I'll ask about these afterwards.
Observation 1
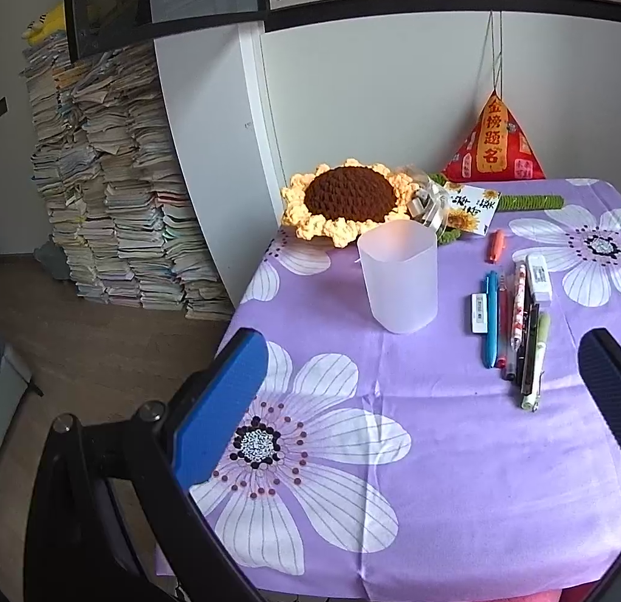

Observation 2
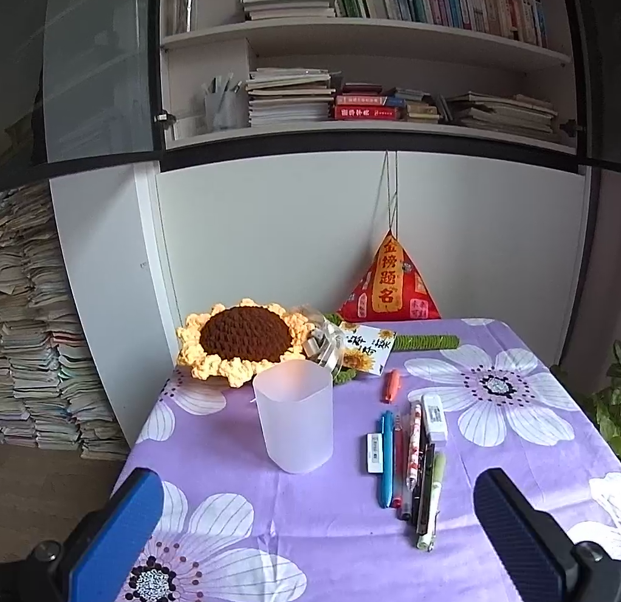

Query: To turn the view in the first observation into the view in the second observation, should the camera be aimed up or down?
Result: Up.
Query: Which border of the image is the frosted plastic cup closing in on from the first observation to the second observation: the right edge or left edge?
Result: Left edge.
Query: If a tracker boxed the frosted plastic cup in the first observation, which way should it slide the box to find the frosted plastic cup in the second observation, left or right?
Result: Left.
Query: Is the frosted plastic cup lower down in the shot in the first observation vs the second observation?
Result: No.
